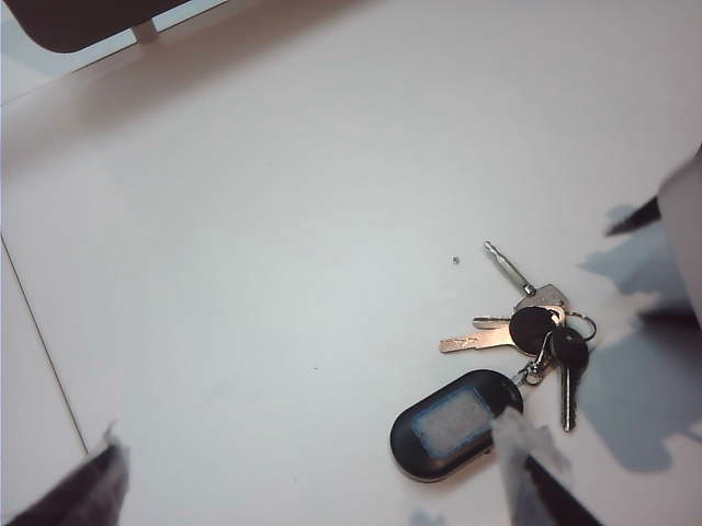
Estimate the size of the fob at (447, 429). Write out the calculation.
True size ≈ 7.0 cm
Opposite edges: (396, 461), (517, 387)
Size in the image = √((517 - 396)² + (461 - 387)²) = 142 px
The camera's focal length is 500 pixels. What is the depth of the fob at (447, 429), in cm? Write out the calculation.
Distance = focal length × true size / size in the image = 500 × 7.0 / 142 = 24.6 cm
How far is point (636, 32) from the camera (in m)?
0.43
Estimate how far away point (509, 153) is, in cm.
36.3
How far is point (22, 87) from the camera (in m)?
0.50
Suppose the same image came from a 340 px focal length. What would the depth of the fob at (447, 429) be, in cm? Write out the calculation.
Distance = focal length × true size / size in the image = 340 × 7.0 / 142 = 16.8 cm
